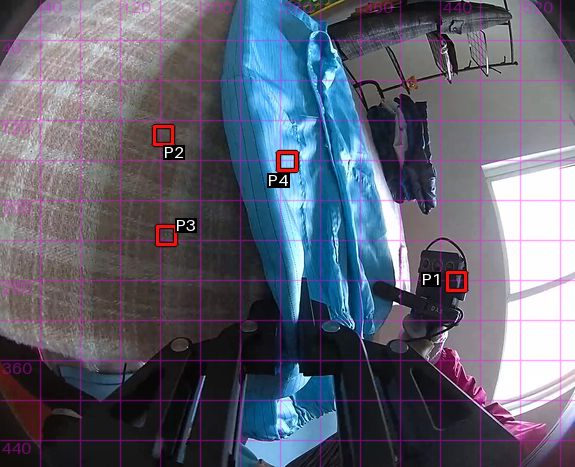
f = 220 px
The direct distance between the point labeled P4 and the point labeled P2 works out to 9.9 cm.
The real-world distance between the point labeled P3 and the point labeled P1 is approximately 32.8 cm.
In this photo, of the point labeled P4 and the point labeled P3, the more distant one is the point labeled P4.
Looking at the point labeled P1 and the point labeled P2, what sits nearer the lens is the point labeled P2.
